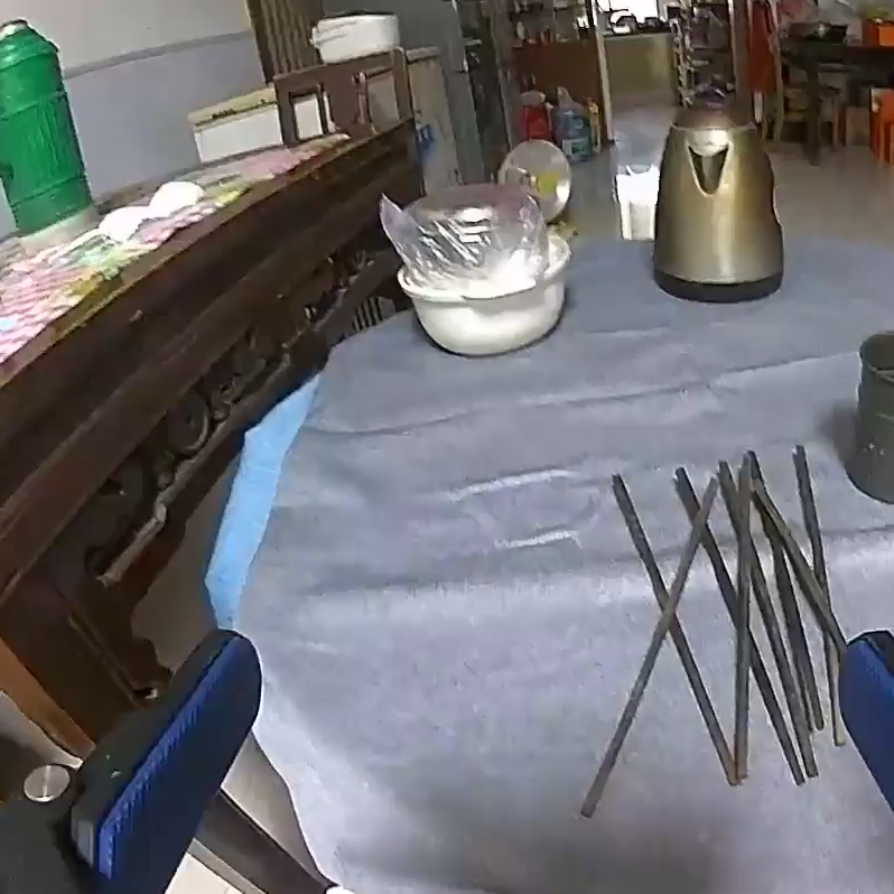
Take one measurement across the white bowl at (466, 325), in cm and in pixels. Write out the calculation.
Real span ~ 15.5 cm
Edges: (418, 317), (565, 285)
Span in pixels = sqrt((565 - 418)**2 + (317 - 285)**2) = 150 px
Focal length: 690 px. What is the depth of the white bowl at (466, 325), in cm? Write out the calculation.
Distance from the camera = focal length * real span / span in pixels = 690 * 15.5 / 150 = 71.3 cm
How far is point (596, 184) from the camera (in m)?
3.538
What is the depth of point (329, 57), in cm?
214.6
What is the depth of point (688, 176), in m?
0.691
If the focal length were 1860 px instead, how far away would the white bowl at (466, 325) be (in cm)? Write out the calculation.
Distance from the camera = focal length * real span / span in pixels = 1860 * 15.5 / 150 = 192.2 cm
